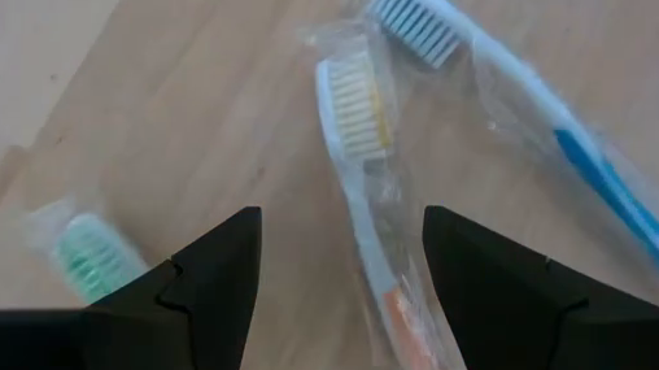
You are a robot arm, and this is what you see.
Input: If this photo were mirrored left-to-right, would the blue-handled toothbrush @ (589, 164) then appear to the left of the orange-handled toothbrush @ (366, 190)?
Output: Yes
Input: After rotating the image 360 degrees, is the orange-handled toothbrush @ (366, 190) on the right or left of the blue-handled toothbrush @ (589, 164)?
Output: Left
